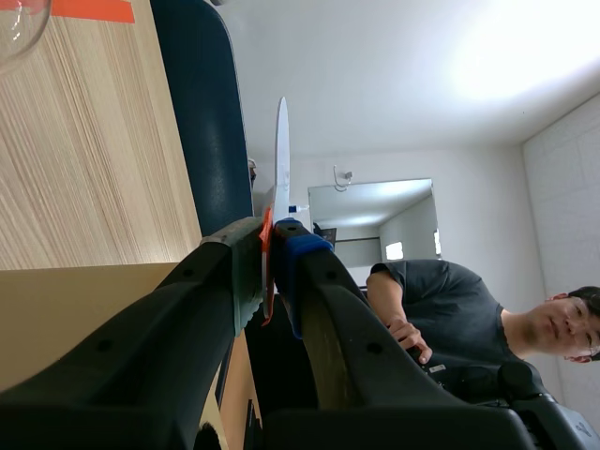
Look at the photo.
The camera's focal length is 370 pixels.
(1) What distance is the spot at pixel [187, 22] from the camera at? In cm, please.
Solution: 49.2 cm.
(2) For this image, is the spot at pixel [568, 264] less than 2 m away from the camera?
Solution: No.
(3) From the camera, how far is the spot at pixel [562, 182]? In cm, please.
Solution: 245.4 cm.
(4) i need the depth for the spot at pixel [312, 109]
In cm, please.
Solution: 216.5 cm.
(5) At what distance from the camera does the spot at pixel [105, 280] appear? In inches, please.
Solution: 6.8 in.
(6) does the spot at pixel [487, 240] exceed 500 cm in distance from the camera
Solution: No.
